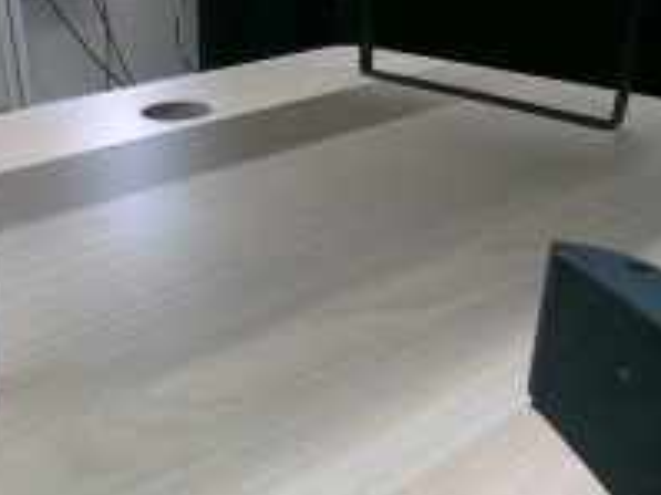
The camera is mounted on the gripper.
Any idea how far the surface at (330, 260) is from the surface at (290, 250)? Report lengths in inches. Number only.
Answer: 0.7
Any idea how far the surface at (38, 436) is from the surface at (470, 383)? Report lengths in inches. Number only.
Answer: 5.1
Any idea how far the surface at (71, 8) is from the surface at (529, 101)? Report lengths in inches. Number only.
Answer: 46.4
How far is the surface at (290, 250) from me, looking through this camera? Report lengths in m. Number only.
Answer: 0.312
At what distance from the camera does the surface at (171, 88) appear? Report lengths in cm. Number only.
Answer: 57.2
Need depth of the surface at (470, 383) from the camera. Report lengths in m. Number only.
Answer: 0.233
